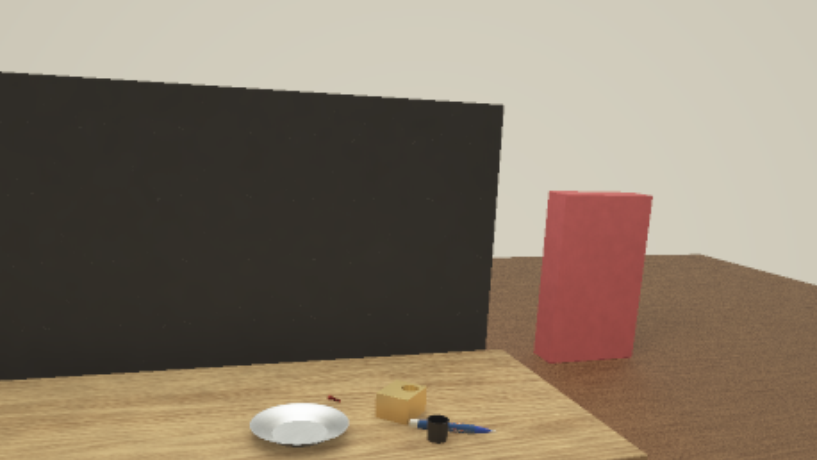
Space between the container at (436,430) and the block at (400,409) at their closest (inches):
2.0 inches
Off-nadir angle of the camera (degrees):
82°
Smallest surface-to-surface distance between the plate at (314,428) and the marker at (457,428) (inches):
4.1 inches
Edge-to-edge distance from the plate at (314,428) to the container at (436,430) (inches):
5.0 inches
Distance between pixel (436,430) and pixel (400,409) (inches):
3.7 inches
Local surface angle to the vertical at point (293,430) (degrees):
89°
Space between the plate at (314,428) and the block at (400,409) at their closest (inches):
2.5 inches
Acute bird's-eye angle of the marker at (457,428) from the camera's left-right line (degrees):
8°
